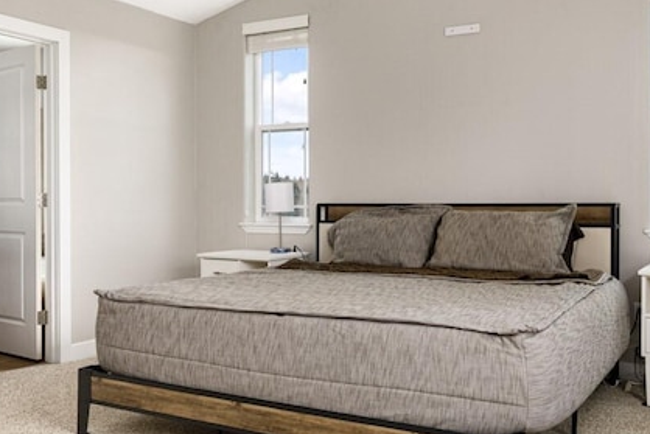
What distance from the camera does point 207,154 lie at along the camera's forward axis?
541 centimetres

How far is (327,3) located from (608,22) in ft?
6.15

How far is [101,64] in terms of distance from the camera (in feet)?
15.5

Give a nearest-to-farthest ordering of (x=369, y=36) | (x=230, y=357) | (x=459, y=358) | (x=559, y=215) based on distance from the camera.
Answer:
(x=459, y=358) < (x=230, y=357) < (x=559, y=215) < (x=369, y=36)

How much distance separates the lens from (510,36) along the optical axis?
419cm

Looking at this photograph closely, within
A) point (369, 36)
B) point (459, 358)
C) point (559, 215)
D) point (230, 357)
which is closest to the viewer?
point (459, 358)

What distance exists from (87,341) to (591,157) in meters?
3.37

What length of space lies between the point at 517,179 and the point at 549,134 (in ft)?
1.06

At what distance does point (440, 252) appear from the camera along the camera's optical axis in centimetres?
386

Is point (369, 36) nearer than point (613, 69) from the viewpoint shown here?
No

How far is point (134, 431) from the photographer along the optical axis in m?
3.10

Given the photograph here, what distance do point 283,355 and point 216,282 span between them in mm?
943

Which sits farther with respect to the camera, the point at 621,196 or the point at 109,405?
the point at 621,196

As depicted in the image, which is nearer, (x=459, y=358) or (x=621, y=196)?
(x=459, y=358)

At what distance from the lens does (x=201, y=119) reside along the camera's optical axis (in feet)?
17.8

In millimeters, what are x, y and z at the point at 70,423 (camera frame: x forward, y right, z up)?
(3226, -1144, -931)

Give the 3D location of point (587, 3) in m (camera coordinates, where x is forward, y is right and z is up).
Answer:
(3.95, 1.49, 1.21)

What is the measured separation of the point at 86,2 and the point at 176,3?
66 centimetres

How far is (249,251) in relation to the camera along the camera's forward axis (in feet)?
16.3

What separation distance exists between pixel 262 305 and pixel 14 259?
274 centimetres

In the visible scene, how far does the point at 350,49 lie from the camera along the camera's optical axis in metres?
4.75

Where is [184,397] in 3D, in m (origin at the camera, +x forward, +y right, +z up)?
(2.77, -0.55, -0.70)

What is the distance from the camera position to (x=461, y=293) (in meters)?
2.98
